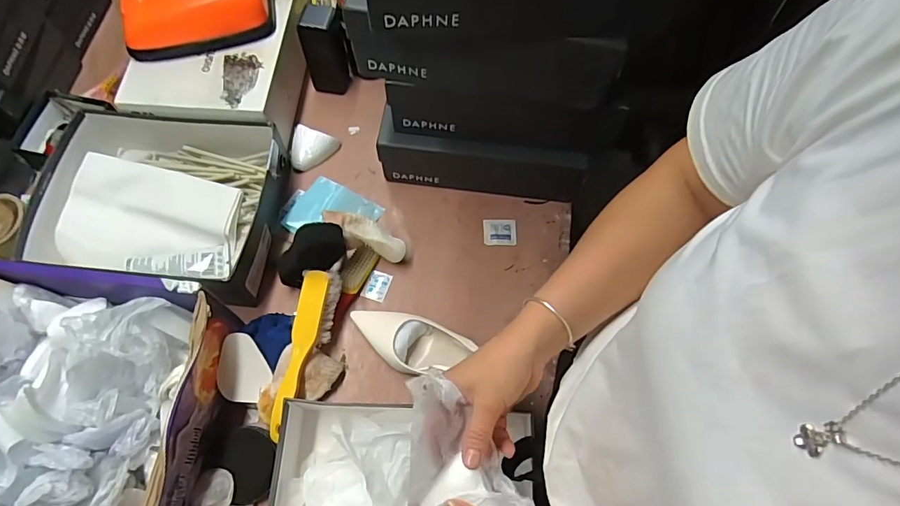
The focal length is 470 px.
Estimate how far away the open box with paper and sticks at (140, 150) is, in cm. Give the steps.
Edges: (40, 173), (280, 227)
Physical span parallel to the image plane ~ 36.5 cm
Span in the image = sqrt((280 - 40)**2 + (227 - 173)**2) = 246 px
Depth = focal length * physical span / span in the image = 470 * 36.5 / 246 = 69.7 cm
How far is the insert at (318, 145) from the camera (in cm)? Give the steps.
Edges: (290, 147), (340, 147)
Physical span parallel to the image plane ~ 8.1 cm
Span in the image = 340 - 290 = 50 px
Depth = focal length * physical span / span in the image = 470 * 8.1 / 50 = 76.1 cm
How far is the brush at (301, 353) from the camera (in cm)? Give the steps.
Edges: (320, 270), (278, 440)
Physical span parallel to the image plane ~ 23.2 cm
Span in the image = sqrt((320 - 278)**2 + (440 - 270)**2) = 175 px
Depth = focal length * physical span / span in the image = 470 * 23.2 / 175 = 62.3 cm
